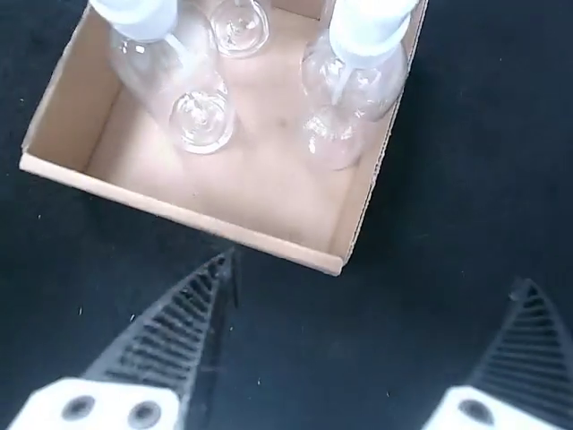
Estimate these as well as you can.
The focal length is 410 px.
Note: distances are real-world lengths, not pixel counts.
Report the point-to-point distance between the spot at column 118, row 101 and the spot at column 363, row 415.
A string stretched from the spot at column 118, row 101 to the spot at column 363, row 415 would measure 223 millimeters.
Where along the depth axis is the spot at column 363, row 415, counting from the camera?
The spot at column 363, row 415 lies at roughly 214 millimeters from the camera.
So how far away from us is the spot at column 118, row 101 in this picture?
The distance from the camera to the spot at column 118, row 101 is 241 millimeters.
Estimate, in the real 3D scene, the distance from the spot at column 69, row 252 to the spot at column 357, row 269.
As the crow flies, the spot at column 69, row 252 to the spot at column 357, row 269 is 162 millimeters.
